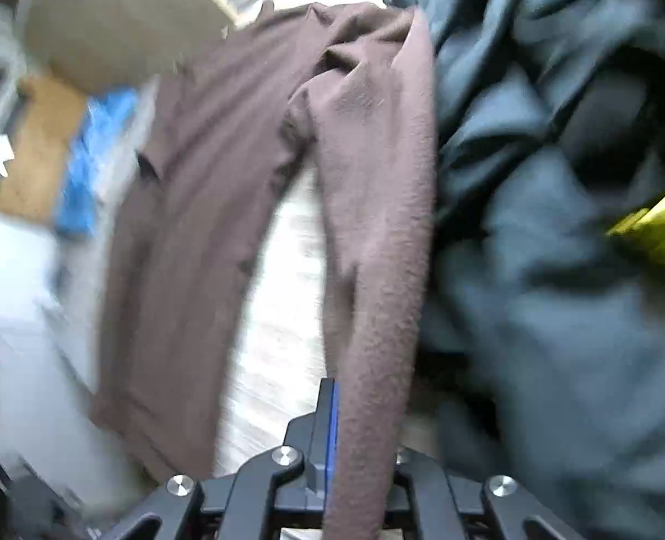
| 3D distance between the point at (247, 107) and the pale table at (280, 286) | 18.6 cm |
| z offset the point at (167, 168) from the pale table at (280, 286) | 10.4 cm |
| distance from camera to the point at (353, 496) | 6.1 cm |
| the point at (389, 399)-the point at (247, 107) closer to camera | the point at (389, 399) |
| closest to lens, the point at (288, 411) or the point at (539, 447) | the point at (539, 447) |
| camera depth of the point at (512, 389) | 10.0 cm |
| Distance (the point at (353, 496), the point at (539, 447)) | 6.8 cm |
